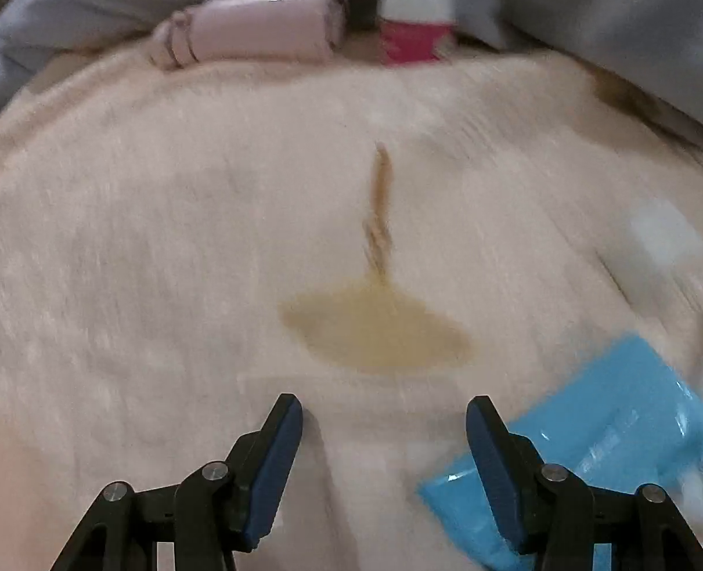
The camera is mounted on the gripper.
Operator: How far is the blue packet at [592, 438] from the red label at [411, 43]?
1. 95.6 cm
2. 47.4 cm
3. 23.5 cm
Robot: 3. 23.5 cm
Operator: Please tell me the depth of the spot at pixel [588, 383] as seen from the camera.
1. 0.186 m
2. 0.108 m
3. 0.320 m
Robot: 2. 0.108 m
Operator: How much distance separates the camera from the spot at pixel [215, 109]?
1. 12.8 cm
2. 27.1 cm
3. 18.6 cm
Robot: 3. 18.6 cm
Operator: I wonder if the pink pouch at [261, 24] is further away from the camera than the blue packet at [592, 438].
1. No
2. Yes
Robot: 2. Yes
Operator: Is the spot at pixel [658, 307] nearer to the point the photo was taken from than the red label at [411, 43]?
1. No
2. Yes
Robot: 2. Yes
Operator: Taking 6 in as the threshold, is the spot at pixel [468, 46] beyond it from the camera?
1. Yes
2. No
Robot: 1. Yes
